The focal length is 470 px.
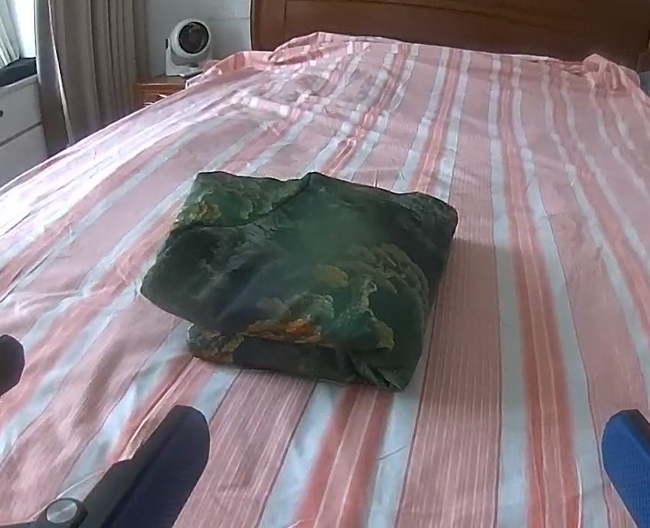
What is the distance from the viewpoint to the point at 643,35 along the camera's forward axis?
4.441 feet

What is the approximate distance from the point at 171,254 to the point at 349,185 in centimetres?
26.6

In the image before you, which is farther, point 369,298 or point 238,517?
point 369,298

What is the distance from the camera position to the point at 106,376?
1.516 feet

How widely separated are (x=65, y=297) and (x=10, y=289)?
11.0 cm

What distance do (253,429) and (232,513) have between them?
9.0cm

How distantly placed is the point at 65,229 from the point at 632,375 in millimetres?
860

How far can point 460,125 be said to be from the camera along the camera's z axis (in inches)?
46.64

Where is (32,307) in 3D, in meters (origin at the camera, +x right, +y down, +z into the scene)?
(-0.404, 0.054, 0.547)

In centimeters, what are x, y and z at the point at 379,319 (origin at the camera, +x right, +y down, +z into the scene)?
(4.8, 5.0, 41.7)

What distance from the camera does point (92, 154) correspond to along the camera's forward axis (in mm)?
1032

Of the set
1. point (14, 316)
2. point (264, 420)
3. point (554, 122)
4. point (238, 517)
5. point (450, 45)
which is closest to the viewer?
point (238, 517)

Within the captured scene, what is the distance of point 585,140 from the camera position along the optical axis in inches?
45.07

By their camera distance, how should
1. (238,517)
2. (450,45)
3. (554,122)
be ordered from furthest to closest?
(450,45) > (554,122) > (238,517)

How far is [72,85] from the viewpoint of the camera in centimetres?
184.9

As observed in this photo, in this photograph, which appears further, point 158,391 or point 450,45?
point 450,45

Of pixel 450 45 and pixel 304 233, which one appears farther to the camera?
pixel 450 45

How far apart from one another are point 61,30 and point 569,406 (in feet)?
7.434

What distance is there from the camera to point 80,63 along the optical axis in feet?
6.039

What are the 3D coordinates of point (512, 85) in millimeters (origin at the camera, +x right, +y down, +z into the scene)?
(615, -612, 1412)

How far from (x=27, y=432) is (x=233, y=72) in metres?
1.612

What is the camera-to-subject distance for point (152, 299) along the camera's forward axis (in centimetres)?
43.4

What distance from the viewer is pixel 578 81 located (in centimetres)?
142.1
